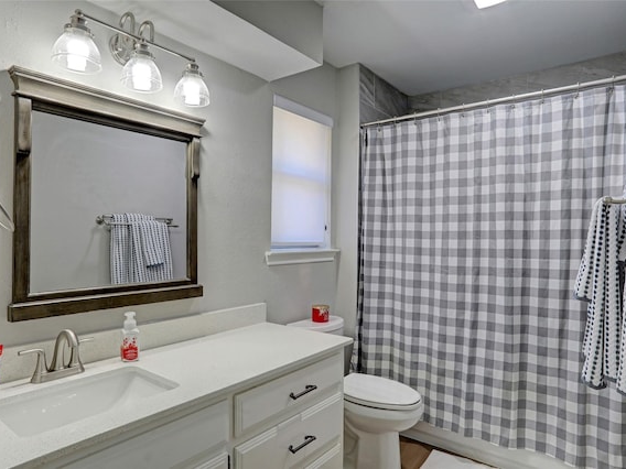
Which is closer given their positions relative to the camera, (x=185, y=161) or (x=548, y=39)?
(x=185, y=161)

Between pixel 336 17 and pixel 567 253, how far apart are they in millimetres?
1750

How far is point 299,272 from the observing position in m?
2.39

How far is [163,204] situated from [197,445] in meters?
0.96

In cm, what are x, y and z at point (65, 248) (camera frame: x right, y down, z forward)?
(-88, 5, 134)

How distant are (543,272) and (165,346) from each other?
193 centimetres

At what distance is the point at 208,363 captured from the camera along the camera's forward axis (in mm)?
1391

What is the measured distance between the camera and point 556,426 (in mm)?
2024

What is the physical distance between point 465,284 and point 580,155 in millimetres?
892

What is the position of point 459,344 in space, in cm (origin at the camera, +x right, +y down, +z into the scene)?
(87, 66, 231)

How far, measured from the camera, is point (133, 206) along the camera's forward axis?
154 cm

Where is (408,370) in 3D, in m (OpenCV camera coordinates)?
(0.61, 0.88, 2.47)

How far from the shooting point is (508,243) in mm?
2174

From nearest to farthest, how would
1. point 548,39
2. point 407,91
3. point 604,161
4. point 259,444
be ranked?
point 259,444, point 604,161, point 548,39, point 407,91

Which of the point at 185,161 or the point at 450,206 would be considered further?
the point at 450,206

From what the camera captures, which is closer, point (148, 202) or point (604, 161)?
point (148, 202)

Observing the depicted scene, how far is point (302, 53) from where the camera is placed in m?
1.81

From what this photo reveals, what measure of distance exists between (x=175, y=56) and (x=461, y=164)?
5.48 ft

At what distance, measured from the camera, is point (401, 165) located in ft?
8.31

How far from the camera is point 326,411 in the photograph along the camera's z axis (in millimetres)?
1626

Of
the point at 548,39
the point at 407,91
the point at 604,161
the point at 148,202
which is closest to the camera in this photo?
the point at 148,202

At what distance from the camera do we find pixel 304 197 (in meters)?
2.51

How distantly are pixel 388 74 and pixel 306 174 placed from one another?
3.44 feet
